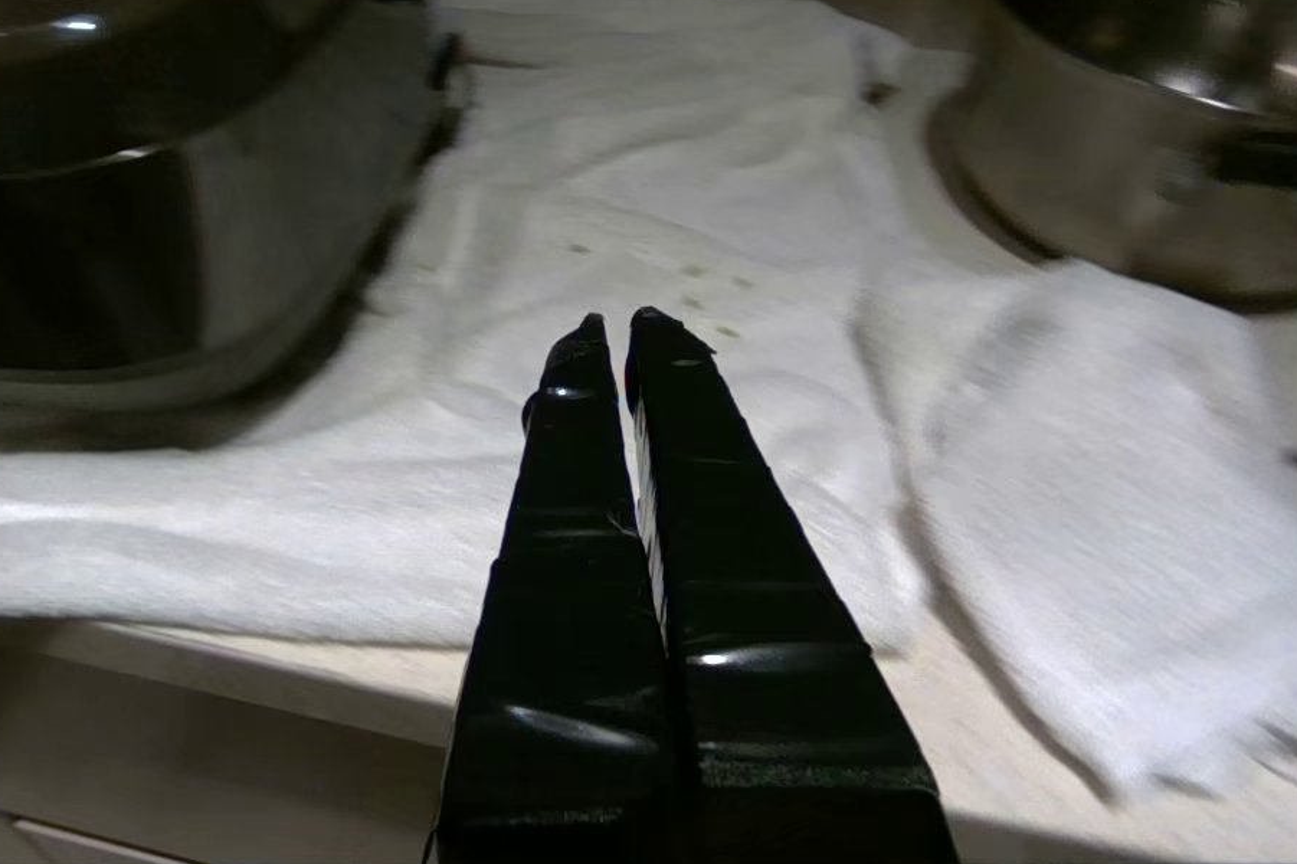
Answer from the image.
Query: How far is the pot at (1211, 123) located from the white towel at (1172, 605)?
A: 41.8cm
B: 22.7cm
C: 77.0cm
Result: B: 22.7cm
Query: What's the overall length of the white towel at (1172, 605)?
A: 42.5cm
B: 20.3cm
Result: B: 20.3cm
Query: Now determine: the pot at (1211, 123) or the white towel at (1172, 605), which is farther from the camera?
A: the white towel
B: the pot
Result: B: the pot
